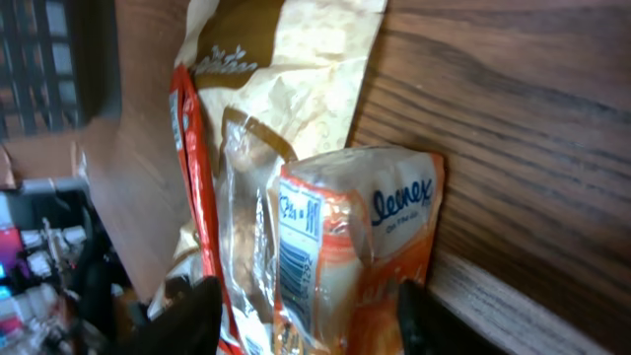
(1) How much up or down, in tool terms, separates the jaws' aim from the packet at 360,193?
Solution: It's 3.7cm up.
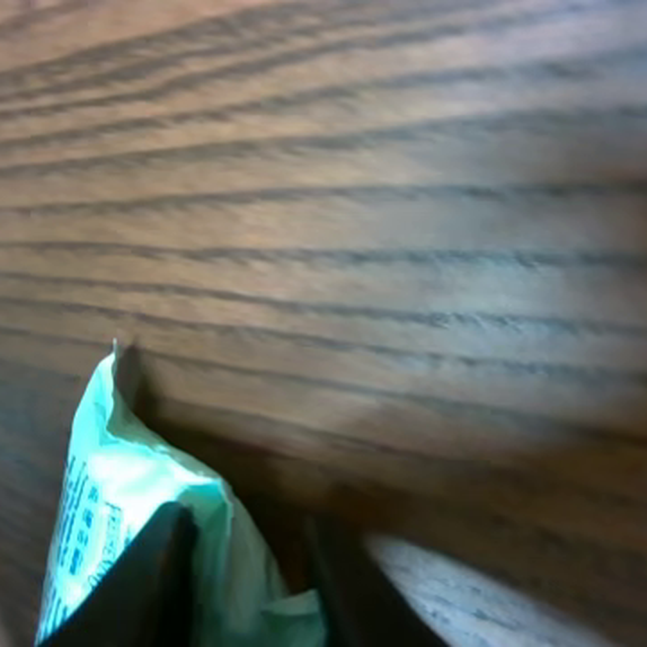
(2) How much up or down, in tool terms, separates the jaws' aim from the packet at 130,473?
Solution: It's 0.6cm up.
